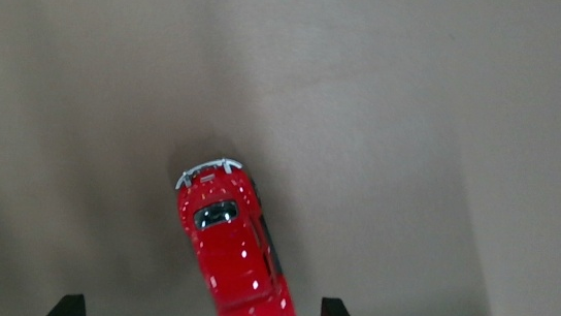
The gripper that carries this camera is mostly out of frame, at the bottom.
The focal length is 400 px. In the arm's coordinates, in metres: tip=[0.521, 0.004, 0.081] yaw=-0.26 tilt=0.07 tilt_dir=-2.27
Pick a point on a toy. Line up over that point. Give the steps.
Toy: at (221, 212)
Spot straight below the gripper: (214, 261)
Error right in the image ≈ 0.003 m
Error up in the image ≈ 0.027 m
Image right, in the arm's axes = (cos(yaw), sin(yaw)) = (cos(-0.26), sin(-0.26)) = (0.966, -0.257)
Image up, in the arm's axes = (-sin(yaw), cos(yaw)) = (0.257, 0.966)
Move = error right × image right + error up × image up = 0.003 × (0.966, -0.257) + 0.027 × (0.257, 0.966) = (0.010, 0.025) m
Target = tip + move = (0.521, 0.004) + (0.010, 0.025) = (0.531, 0.029) m
Distance to move = √(0.010² + 0.025²) = 0.027 m
Lined up to begin with (within 0.02 m)? 0.027 ≥ 0.02, so no
